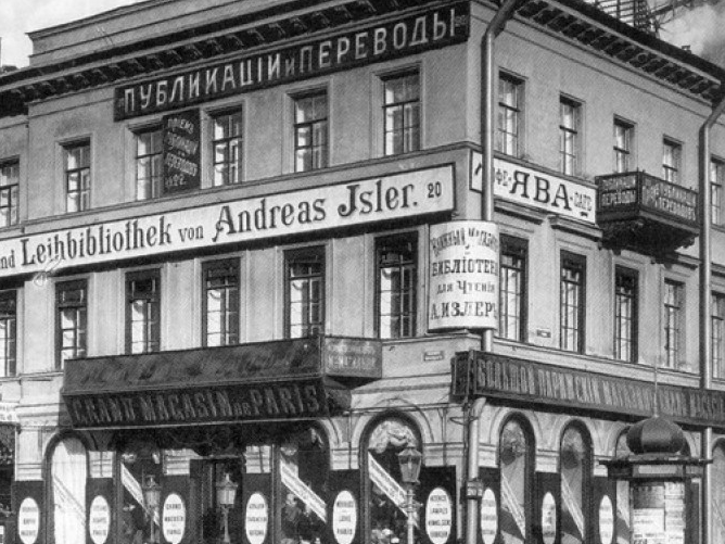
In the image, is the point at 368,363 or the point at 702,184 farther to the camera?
the point at 702,184

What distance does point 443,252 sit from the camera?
104 ft

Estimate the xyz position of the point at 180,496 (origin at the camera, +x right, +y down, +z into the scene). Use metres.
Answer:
(-4.05, 5.02, 35.94)

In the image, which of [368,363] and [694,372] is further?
[694,372]

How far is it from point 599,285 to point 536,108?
446 centimetres

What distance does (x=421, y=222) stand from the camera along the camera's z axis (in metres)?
32.5

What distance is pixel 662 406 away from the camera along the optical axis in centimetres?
3713

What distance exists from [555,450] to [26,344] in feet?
43.6

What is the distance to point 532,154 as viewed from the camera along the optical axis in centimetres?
3416

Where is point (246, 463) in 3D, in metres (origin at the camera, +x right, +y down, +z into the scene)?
(-2.48, 4.11, 34.74)

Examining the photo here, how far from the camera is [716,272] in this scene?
3952 centimetres

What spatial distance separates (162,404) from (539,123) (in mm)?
10133

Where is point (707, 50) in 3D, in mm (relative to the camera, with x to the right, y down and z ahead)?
(7896, -5087, 38451)

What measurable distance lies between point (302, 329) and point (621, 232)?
7.47m

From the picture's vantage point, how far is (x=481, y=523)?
31.8 m

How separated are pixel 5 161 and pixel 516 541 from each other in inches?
647

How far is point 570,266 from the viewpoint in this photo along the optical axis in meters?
35.5

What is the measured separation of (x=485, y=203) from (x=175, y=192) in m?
7.90

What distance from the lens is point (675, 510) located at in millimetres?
30985

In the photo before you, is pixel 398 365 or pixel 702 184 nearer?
pixel 398 365

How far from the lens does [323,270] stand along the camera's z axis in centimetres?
3409
